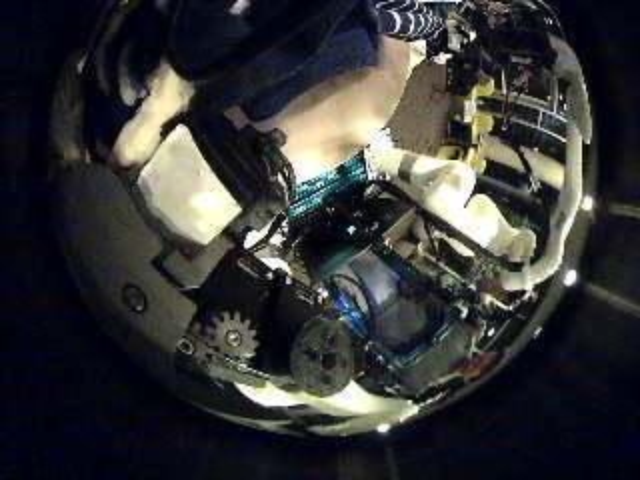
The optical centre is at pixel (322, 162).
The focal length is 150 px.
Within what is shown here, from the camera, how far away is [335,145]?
361 millimetres

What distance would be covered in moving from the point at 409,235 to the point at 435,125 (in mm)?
2247

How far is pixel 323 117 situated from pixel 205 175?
27.1 centimetres

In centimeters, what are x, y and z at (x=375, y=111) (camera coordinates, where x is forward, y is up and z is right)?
(39.1, 14.0, 14.4)

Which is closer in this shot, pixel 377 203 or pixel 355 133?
pixel 355 133

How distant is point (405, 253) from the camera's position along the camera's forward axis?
214.0cm

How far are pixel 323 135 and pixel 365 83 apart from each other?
0.177 metres

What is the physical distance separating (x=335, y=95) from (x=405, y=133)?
5.415 feet

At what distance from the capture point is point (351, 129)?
0.370 metres

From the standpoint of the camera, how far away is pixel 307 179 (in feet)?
1.153

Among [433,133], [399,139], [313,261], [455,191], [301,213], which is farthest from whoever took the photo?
[433,133]

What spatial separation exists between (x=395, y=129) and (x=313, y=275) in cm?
162.1

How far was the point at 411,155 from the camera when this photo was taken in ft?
1.320

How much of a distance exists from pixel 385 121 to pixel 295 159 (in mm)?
285

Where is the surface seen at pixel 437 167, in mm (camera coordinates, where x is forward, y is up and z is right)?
(325, -13, 290)

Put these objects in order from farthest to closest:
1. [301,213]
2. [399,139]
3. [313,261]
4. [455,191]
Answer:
[399,139] > [301,213] > [313,261] > [455,191]

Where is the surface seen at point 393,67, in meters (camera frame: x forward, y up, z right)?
(0.380, 0.284, 0.211)

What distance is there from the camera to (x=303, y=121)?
0.308 meters

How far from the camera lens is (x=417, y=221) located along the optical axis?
8.060ft

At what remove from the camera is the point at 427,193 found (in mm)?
298

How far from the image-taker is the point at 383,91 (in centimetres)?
38.6

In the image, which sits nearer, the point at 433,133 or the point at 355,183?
the point at 355,183

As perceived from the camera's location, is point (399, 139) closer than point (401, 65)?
No
